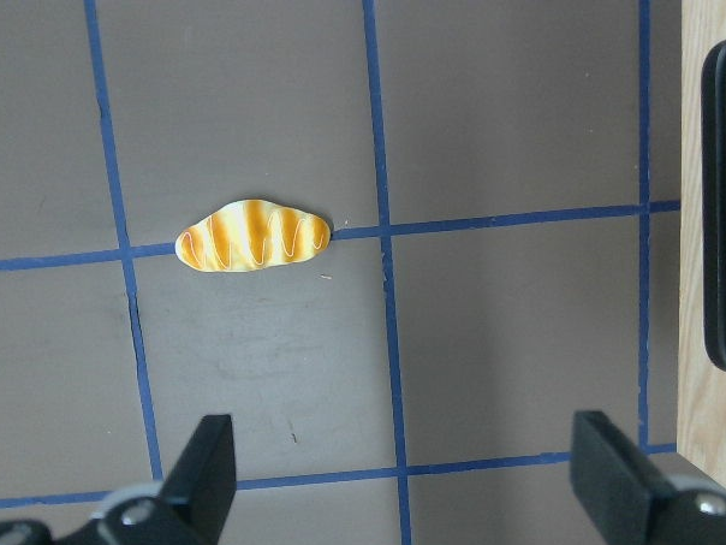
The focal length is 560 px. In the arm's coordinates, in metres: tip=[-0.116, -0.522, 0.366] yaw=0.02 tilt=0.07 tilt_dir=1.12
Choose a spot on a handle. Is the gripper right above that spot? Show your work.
Handle: at (716, 71)
Where the gripper would land: (371, 274)
Error right in the image ≈ 0.193 m
Error up in the image ≈ 0.134 m
Image right, in the arm's axes = (cos(yaw), sin(yaw)) = (cos(0.02), sin(0.02)) = (1.000, 0.020)
Image up, in the arm's axes = (-sin(yaw), cos(yaw)) = (-0.020, 1.000)
Move = error right × image right + error up × image up = 0.193 × (1.000, 0.020) + 0.134 × (-0.020, 1.000) = (0.190, 0.138) m
Target = tip + move = (-0.116, -0.522) + (0.190, 0.138) = (0.074, -0.384) m
Length of the move = √(0.190² + 0.138²) = 0.235 m
Lined up (within 0.02 m)? 0.235 ≥ 0.02, so no
